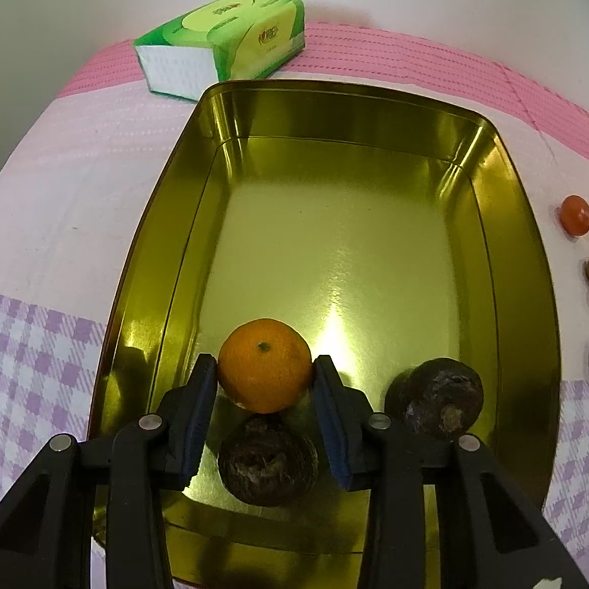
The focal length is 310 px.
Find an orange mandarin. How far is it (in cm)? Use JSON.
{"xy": [264, 365], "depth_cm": 10.9}
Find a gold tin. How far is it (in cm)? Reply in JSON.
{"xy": [166, 224], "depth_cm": 13.6}
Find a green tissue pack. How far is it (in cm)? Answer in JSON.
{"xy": [221, 43], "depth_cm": 16.7}
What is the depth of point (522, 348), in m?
0.106
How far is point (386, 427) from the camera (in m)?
0.073
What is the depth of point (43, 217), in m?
0.193
